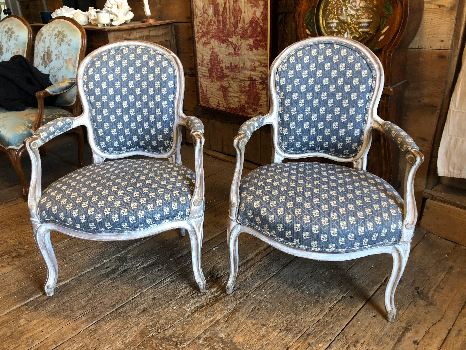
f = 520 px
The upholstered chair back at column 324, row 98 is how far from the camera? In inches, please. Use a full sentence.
Along the camera's viewing axis, the upholstered chair back at column 324, row 98 is 80.2 in out.

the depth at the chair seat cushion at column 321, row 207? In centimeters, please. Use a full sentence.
From the viewpoint of this photo, the chair seat cushion at column 321, row 207 is 176.0 cm away.

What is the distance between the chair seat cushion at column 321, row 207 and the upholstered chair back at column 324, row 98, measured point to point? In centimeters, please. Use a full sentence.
The distance separating the chair seat cushion at column 321, row 207 and the upholstered chair back at column 324, row 98 is roughly 49.5 cm.

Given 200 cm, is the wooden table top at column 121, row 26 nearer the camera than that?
Nope

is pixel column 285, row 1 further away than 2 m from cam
Yep

